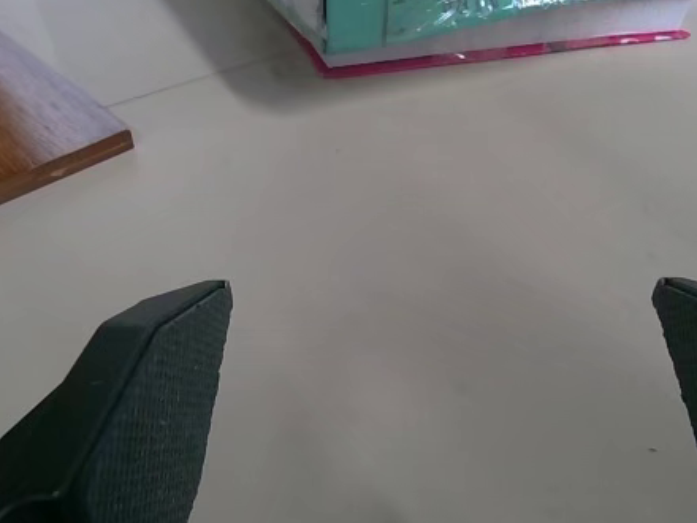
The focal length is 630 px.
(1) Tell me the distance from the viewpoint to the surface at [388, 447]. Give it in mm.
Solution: Seen from the camera, the surface at [388, 447] lies at a depth of 143 mm.
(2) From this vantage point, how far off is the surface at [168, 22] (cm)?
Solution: The camera sees the surface at [168, 22] at a depth of 30.0 cm.
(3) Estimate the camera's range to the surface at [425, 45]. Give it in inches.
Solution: The surface at [425, 45] lies at roughly 11.1 in from the camera.
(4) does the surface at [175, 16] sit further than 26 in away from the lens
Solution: no
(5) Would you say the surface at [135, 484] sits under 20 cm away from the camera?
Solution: yes
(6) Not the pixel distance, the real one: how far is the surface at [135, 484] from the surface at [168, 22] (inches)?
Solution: The actual distance between the surface at [135, 484] and the surface at [168, 22] is close to 10.9 in.
